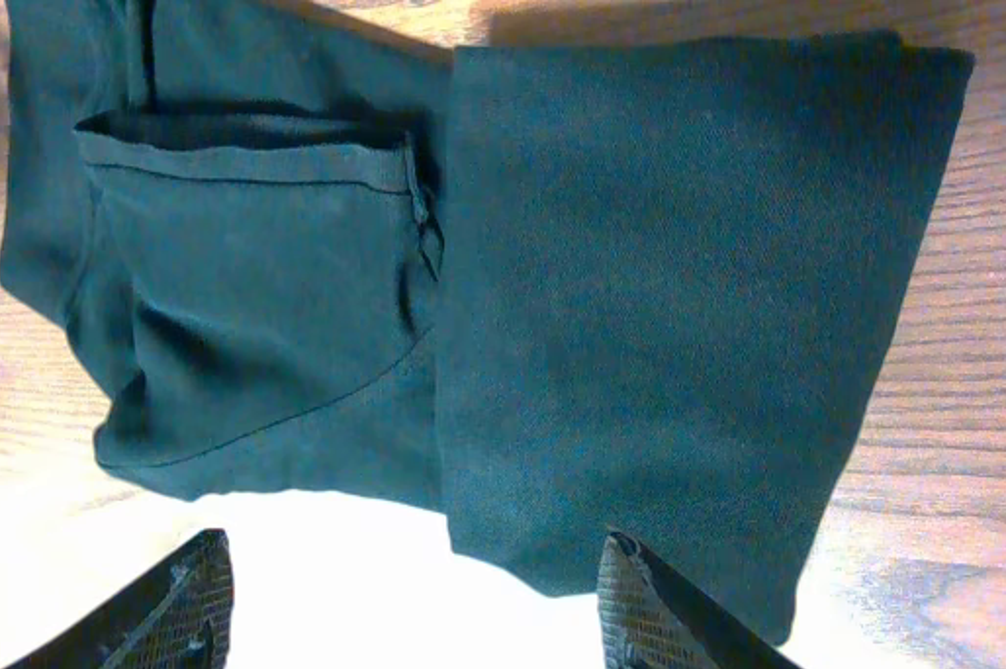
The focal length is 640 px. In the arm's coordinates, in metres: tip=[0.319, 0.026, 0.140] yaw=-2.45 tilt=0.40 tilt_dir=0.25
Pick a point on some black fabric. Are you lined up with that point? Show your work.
Black fabric: at (490, 290)
Going straight down, the gripper lands at: (546, 381)
Offset right in the image ≈ -0.020 m
Offset up in the image ≈ 0.026 m
Image right, in the arm's axes = (cos(yaw), sin(yaw)) = (cos(-2.45), sin(-2.45)) = (-0.770, -0.638)
Image up, in the arm's axes = (-sin(yaw), cos(yaw)) = (0.638, -0.770)
Move = offset right × image right + offset up × image up = -0.020 × (-0.770, -0.638) + 0.026 × (0.638, -0.770) = (0.032, -0.007) m
Target = tip + move = (0.319, 0.026) + (0.032, -0.007) = (0.351, 0.019) m
Length of the move = √(0.032² + (-0.007)²) = 0.033 m
Lined up (within 0.02 m)? 0.033 ≥ 0.02, so no
